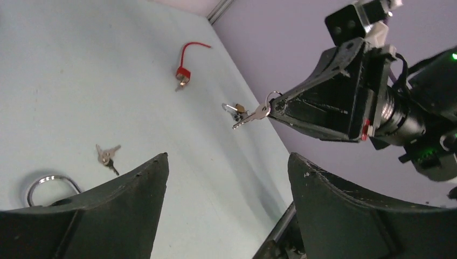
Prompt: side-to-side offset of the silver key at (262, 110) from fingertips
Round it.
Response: Close to 3 centimetres right.

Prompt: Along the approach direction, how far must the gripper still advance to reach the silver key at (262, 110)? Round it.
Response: Something like 6 centimetres.

